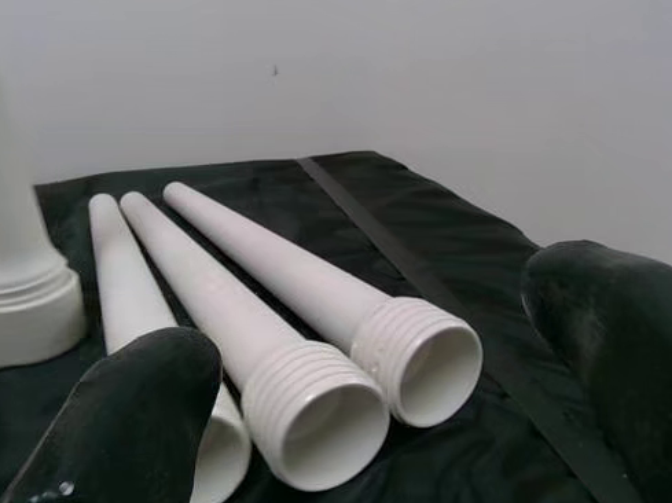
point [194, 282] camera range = 292 mm
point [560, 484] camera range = 215 mm
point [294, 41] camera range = 621 mm
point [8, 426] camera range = 237 mm
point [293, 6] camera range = 603 mm
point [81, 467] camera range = 61 mm
